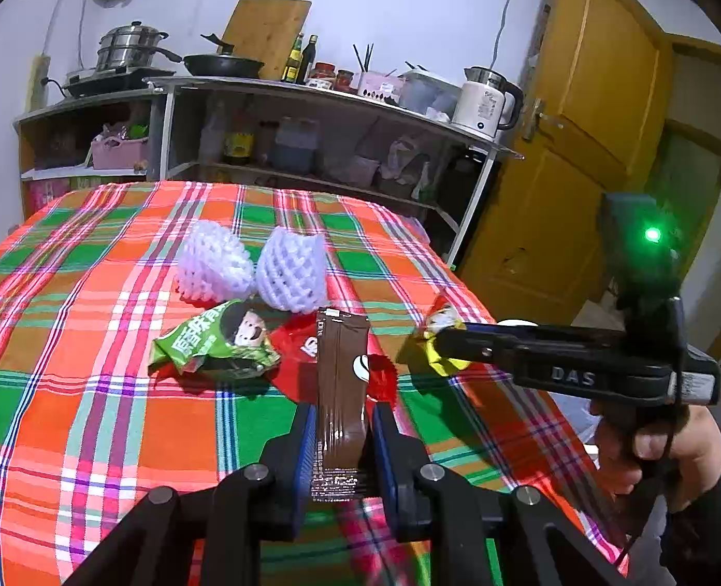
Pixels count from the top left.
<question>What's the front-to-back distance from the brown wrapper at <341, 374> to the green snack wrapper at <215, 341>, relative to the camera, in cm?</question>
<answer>about 3.2 cm</answer>
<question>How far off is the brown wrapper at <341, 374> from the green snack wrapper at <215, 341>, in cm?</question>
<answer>about 7.9 cm</answer>
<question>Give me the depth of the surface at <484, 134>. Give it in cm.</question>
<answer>about 84.5 cm</answer>
